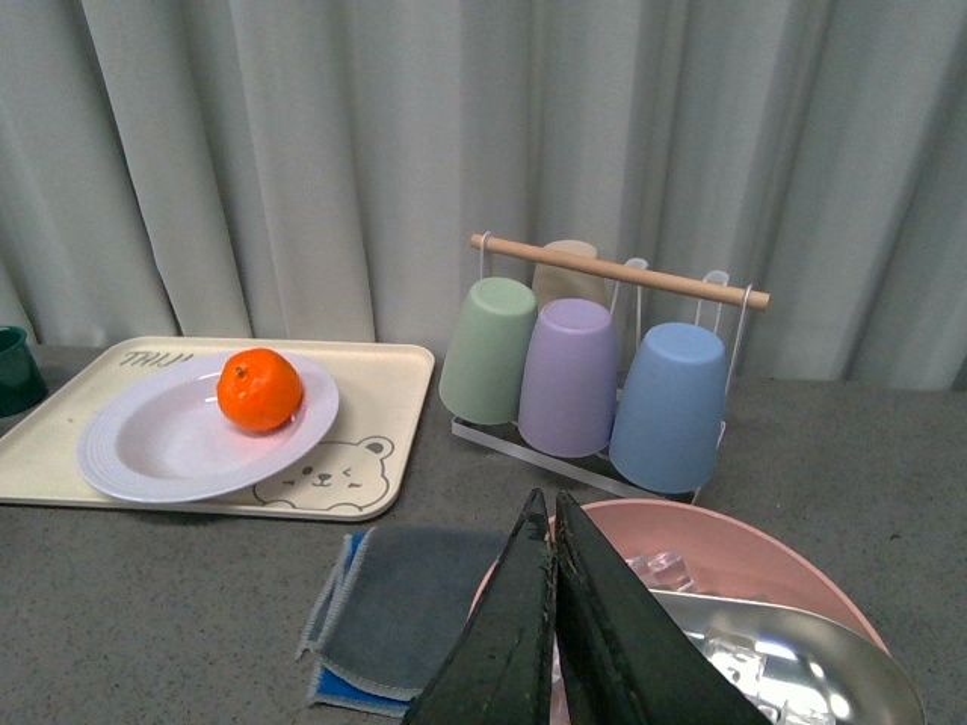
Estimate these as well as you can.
**Question:** Determine whether the orange is narrower than 15 centimetres. True or false?
**Answer:** True

**Question:** Which is farther away in this picture, the silver scoop or the orange? Answer in a sentence.
**Answer:** It's the orange.

**Question:** how far away is the orange at x=260, y=385 from the silver scoop at x=824, y=665
(Unit: centimetres) Tell me briefly.
**Answer:** Around 46.0 centimetres, point to point.

